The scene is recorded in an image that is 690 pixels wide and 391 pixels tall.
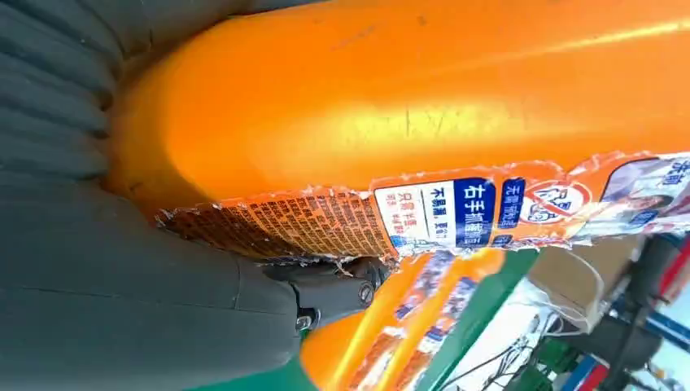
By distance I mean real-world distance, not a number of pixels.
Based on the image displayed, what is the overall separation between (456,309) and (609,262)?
17.38 inches

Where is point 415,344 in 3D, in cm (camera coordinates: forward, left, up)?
(40.1, -8.0, -16.7)

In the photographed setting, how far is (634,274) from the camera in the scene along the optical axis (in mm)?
655

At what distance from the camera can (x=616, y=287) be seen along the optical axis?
2.218 ft

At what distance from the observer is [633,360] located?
129.9 cm

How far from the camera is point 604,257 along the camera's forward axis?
668 millimetres

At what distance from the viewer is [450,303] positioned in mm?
408

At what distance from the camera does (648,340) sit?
4.063 feet

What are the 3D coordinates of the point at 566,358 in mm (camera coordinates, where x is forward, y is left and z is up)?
(2031, -1290, -934)

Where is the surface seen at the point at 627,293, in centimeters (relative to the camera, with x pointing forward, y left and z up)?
(65.6, -53.2, -18.1)

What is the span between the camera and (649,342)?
1236mm

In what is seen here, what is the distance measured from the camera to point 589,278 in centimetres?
66.3

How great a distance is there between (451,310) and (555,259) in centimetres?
41.8

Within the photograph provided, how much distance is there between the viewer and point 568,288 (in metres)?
0.678

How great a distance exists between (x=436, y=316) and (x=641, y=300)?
1.637 feet
